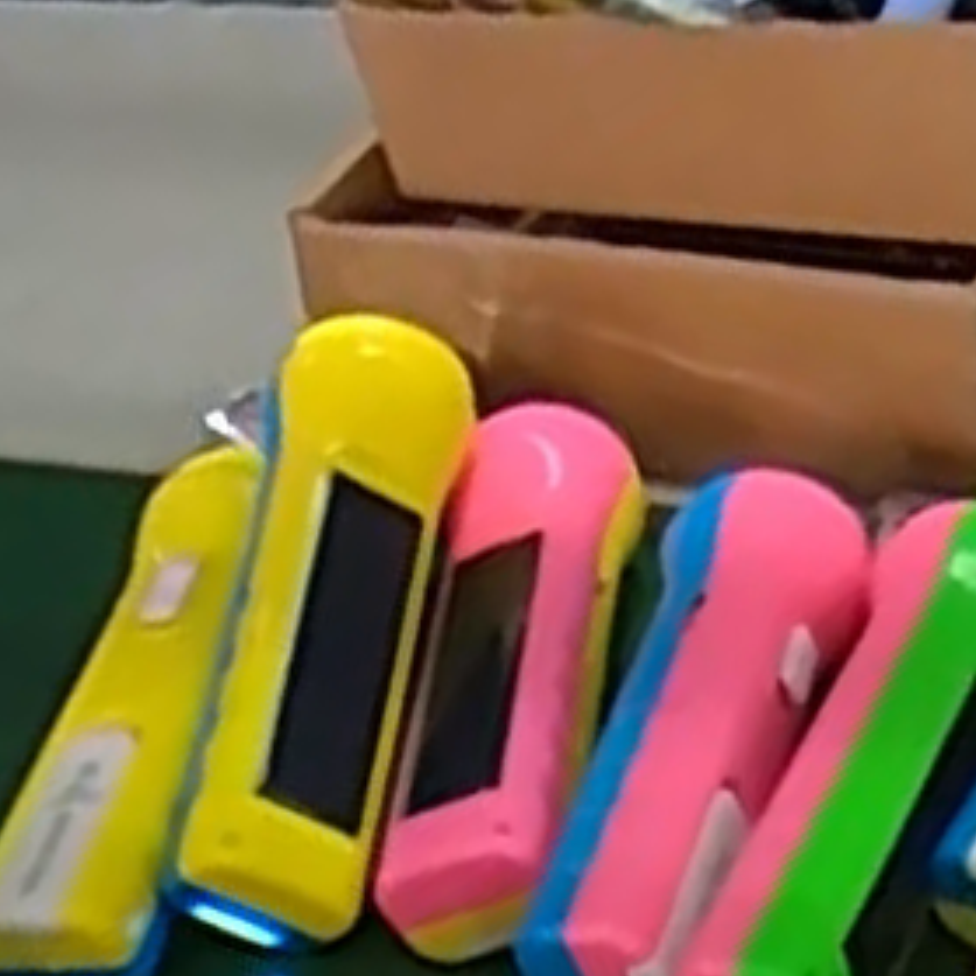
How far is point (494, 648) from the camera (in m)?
0.58
